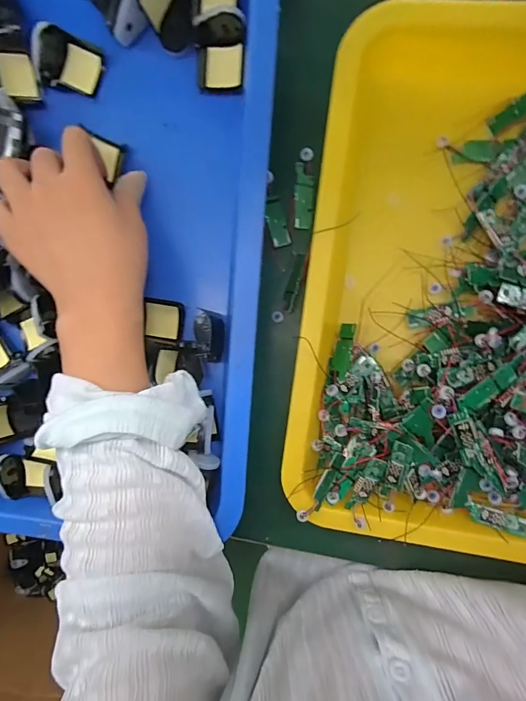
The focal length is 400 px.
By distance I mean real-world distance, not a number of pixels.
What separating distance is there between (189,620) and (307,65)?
0.389m

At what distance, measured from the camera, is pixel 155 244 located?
31.0 centimetres

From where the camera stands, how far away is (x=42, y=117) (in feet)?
1.078

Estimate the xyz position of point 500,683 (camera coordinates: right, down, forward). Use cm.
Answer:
(12.7, 17.8, 19.4)

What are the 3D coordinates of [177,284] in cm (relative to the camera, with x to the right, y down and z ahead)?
(-6.3, -4.7, 30.7)

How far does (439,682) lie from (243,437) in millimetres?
174

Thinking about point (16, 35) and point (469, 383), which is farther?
point (16, 35)

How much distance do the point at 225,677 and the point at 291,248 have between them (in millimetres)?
289

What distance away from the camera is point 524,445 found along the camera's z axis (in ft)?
0.780

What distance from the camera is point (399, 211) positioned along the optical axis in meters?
0.285

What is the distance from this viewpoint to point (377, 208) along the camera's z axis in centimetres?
28.7

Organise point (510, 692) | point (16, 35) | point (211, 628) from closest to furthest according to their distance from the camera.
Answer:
1. point (510, 692)
2. point (211, 628)
3. point (16, 35)

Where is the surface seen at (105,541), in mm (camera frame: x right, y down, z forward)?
(-90, 110, 223)

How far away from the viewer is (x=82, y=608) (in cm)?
22.3

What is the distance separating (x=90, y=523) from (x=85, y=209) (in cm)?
18.4

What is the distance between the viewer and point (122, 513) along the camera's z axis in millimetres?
228

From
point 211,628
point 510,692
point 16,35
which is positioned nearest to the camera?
point 510,692

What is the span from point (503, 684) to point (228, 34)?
42.6 cm

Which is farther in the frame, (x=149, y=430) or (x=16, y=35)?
(x=16, y=35)

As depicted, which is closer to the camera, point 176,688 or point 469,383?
point 176,688

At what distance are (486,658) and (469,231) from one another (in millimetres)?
261

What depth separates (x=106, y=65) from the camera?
31.5 centimetres

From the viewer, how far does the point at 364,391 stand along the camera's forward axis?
0.932 feet
